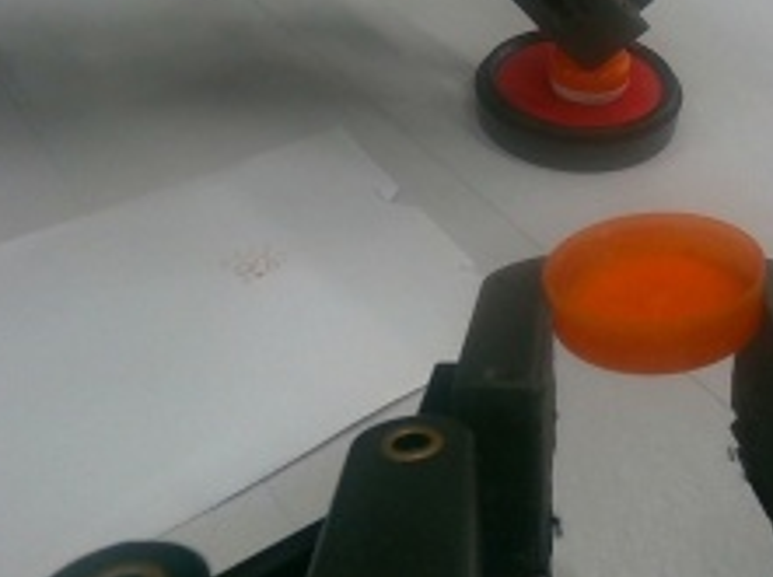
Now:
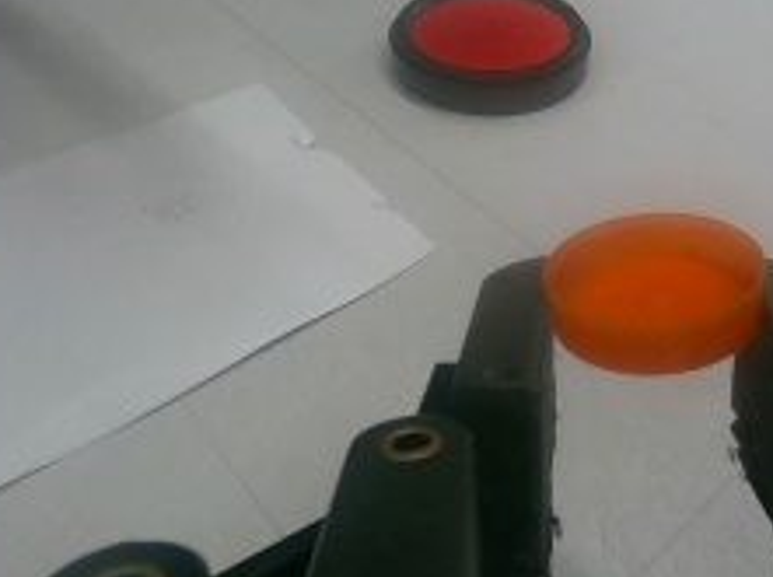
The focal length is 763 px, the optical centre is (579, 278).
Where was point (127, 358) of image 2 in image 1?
[210, 431]
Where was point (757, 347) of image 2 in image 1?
on the gripper
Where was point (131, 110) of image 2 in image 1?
[211, 153]
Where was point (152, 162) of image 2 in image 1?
[232, 211]
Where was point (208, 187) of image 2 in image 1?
[289, 240]
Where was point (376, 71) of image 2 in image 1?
[464, 123]
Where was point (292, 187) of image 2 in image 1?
[375, 244]
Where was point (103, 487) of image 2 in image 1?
out of view
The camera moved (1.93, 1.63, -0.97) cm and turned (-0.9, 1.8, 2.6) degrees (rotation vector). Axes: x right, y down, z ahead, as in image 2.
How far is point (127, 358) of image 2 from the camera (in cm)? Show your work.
In image 1: (210, 431)
Lens distortion: small
With the camera's turn undone = (210, 431) rotated by (0.9, -1.8, -2.6) degrees = (188, 438)
Disparity in y = 438 - 358 = 80 px
Pixels from centre = 438 - 278 = 160 px
Depth = (focal length * move down - pixels from centre * move ahead) / disparity = (763 * 1.63 - 160 * (-0.97)) / 80 = (1243.69 - (-155.2)) / 80 = 1398.89 / 80 = 17.5 cm
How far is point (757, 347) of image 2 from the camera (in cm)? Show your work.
In image 1: it moves with the camera, so can't triangulate
Depth by eye ≈ 9.4 cm
